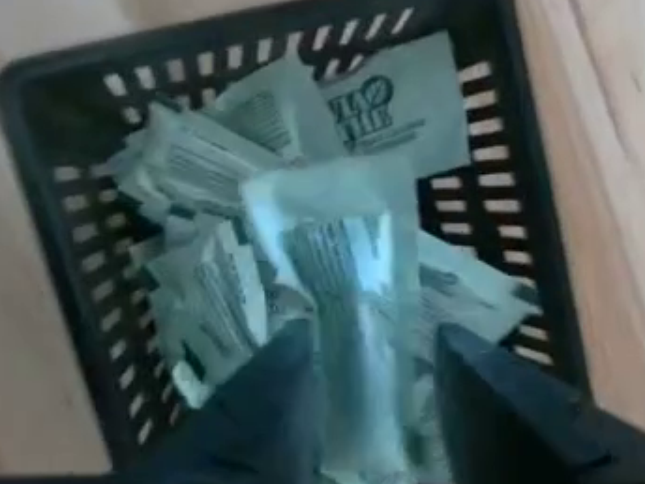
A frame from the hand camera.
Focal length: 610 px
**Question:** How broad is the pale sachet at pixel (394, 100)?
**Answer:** Close to 3.2 cm.

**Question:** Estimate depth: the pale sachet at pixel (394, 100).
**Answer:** That's 15.4 cm.

